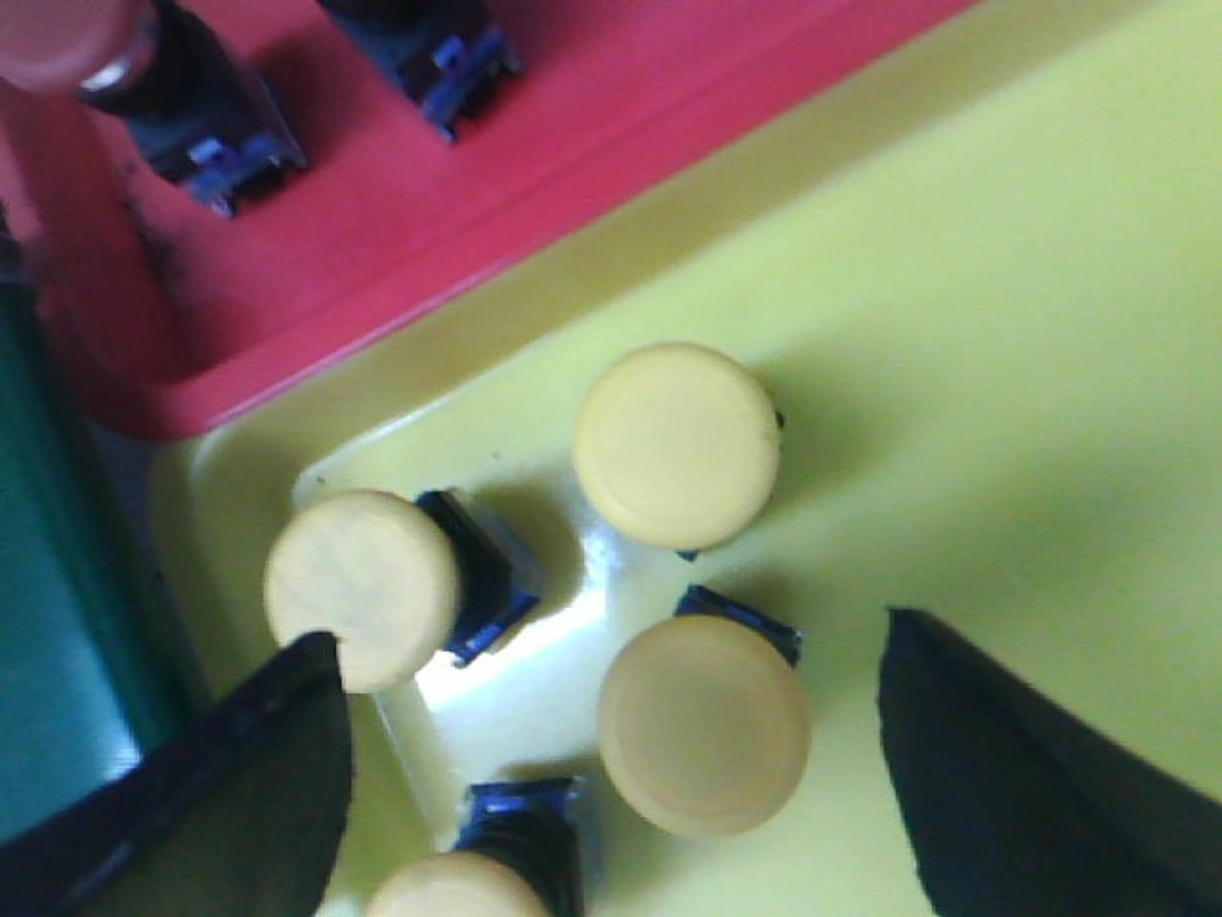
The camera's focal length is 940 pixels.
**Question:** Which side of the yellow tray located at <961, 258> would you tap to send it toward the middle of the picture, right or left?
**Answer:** Right

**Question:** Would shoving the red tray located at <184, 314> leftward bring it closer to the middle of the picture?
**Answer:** No

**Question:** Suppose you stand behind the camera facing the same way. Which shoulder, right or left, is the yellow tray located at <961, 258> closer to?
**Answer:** Right

